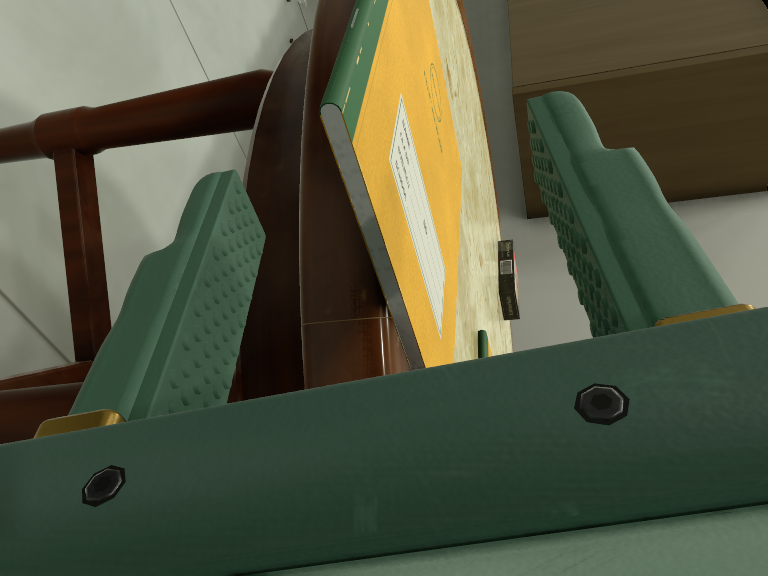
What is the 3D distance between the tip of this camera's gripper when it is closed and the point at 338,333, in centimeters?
7.0

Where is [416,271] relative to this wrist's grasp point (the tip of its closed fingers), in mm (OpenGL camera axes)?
(11, -21, -71)

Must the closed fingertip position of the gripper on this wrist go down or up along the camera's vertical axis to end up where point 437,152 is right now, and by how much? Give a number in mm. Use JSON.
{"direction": "up", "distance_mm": 35}

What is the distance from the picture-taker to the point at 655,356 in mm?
62

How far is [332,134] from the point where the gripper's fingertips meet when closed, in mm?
19

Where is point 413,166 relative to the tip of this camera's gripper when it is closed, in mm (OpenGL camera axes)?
(10, 17, -84)

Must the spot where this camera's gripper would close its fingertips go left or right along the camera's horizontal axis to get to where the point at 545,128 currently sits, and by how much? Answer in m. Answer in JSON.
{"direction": "right", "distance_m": 0.031}

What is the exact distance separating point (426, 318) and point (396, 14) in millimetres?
109

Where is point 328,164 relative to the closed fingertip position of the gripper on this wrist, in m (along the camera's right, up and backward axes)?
(-0.019, 0.015, -0.068)

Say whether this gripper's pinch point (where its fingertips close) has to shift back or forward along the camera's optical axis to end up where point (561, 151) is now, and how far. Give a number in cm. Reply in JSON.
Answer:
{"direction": "back", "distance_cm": 3.1}

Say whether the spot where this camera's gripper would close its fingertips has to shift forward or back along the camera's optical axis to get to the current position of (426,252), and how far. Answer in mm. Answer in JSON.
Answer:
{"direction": "forward", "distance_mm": 93}

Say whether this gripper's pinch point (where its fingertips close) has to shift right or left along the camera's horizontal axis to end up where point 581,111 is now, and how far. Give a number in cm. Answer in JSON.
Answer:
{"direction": "right", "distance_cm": 3.9}

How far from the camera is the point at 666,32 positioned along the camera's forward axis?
3.027 feet

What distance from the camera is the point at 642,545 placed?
1.90 inches

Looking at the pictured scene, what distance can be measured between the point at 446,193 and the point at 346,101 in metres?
0.156

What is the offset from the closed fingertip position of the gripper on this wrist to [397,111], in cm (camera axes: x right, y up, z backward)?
(0.4, 3.2, -6.6)

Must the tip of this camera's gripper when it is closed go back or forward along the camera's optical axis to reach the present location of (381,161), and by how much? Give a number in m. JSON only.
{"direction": "forward", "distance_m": 0.037}

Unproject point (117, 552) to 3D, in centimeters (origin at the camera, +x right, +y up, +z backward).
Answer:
(-2.5, -2.5, -6.0)

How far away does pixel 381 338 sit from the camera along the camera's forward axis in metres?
0.202

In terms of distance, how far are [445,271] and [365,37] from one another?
4.86 inches
